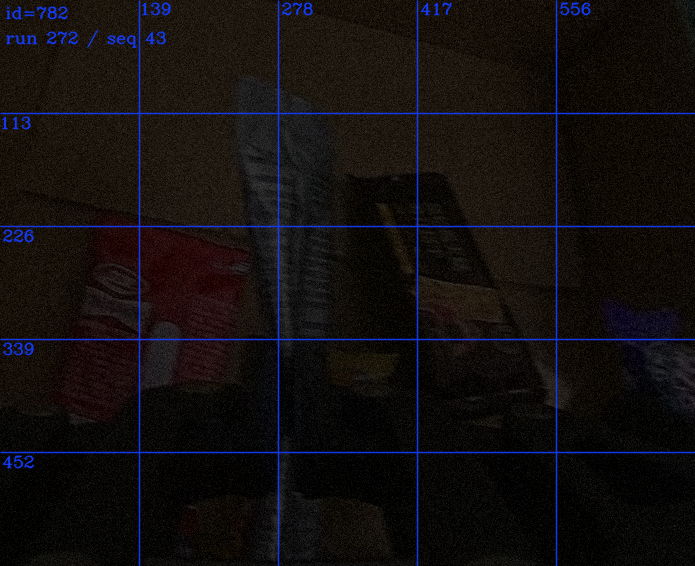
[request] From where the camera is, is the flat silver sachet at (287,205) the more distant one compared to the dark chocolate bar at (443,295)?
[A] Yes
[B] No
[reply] [B]
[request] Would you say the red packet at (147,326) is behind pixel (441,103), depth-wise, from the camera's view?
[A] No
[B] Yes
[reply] [A]
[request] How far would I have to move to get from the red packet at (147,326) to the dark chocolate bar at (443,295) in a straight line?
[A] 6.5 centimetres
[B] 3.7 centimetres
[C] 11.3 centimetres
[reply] [C]
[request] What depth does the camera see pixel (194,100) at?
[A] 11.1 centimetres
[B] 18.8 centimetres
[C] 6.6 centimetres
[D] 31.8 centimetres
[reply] [D]
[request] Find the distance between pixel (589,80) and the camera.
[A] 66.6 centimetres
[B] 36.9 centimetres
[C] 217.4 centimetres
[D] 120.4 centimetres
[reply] [B]
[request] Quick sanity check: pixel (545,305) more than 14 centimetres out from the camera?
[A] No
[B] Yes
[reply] [B]
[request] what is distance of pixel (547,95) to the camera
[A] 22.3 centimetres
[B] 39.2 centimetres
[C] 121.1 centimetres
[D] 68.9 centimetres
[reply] [B]
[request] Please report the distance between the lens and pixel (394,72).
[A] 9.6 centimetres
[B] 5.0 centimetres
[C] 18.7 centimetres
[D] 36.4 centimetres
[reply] [D]
